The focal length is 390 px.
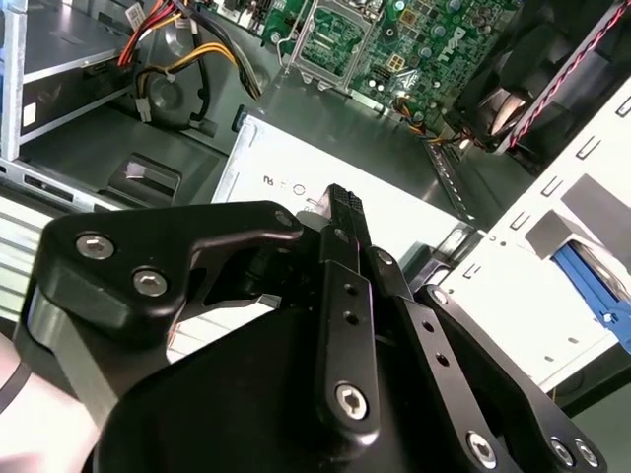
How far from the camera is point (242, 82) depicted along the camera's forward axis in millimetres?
300

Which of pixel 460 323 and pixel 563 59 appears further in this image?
pixel 563 59

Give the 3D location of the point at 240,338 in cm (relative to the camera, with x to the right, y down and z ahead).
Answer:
(-1.5, 2.0, 7.7)

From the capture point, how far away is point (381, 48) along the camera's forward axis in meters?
0.295

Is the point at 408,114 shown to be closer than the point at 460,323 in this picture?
No

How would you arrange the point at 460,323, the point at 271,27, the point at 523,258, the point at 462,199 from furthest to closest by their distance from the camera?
1. the point at 523,258
2. the point at 271,27
3. the point at 462,199
4. the point at 460,323

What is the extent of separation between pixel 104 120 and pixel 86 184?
0.122 meters

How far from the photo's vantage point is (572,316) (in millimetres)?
457

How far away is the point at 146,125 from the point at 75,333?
0.313m

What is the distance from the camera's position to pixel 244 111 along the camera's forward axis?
340 millimetres

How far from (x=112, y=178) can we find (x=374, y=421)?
0.208 metres

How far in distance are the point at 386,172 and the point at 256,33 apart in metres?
0.167

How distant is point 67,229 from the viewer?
2.87 inches

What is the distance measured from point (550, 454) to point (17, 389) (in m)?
0.473

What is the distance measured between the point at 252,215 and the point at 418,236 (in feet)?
0.456

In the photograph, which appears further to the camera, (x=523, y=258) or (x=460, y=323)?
(x=523, y=258)

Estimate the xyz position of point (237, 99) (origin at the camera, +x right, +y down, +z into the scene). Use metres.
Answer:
(-0.066, -0.116, 0.334)

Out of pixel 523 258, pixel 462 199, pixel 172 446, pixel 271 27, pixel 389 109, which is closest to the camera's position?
pixel 172 446

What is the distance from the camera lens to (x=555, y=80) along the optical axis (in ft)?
0.551

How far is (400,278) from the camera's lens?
119 millimetres

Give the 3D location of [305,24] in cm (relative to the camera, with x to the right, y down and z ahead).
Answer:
(-0.7, -15.1, 27.8)

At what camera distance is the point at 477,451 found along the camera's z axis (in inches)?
2.46

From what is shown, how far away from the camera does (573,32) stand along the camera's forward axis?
18.9cm
